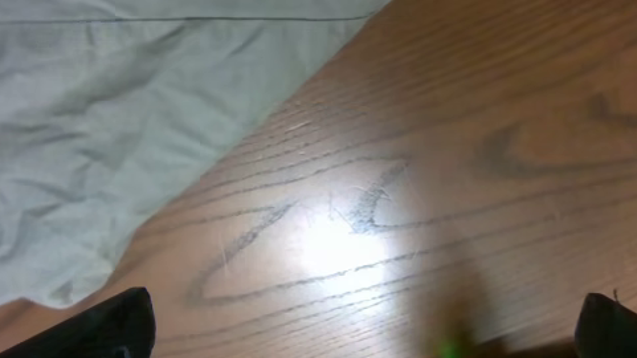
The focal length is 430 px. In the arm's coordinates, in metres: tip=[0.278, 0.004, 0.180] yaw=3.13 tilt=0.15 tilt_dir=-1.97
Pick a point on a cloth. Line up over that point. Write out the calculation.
Cloth: pixel (135, 37)
Spot straight below the gripper: (349, 137)
Offset right in the image: about -0.104 m
Offset up in the image: about 0.062 m
Image right, in the arm's axes = (cos(yaw), sin(yaw)) = (cos(3.13), sin(3.13)) = (-1.000, 0.012)
Image up, in the arm's axes = (-sin(yaw), cos(yaw)) = (-0.012, -1.000)
Move = offset right * image right + offset up * image up = -0.104 * (-1.000, 0.012) + 0.062 * (-0.012, -1.000) = (0.103, -0.063) m
Goal = tip + move = (0.278, 0.004) + (0.103, -0.063) = (0.381, -0.059) m
Length of the move = sqrt(0.103^2 + (-0.063)^2) = 0.121 m
Lined up already (within 0.02 m)? 0.121 >= 0.02, so no
